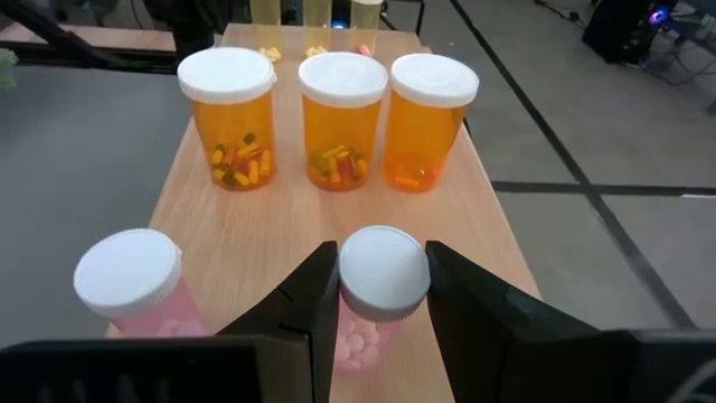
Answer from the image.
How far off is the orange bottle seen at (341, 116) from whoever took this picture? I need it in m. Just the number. 0.184
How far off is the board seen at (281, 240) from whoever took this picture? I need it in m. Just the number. 0.193
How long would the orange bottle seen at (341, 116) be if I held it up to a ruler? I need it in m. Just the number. 0.078
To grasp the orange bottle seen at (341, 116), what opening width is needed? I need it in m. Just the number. 0.039
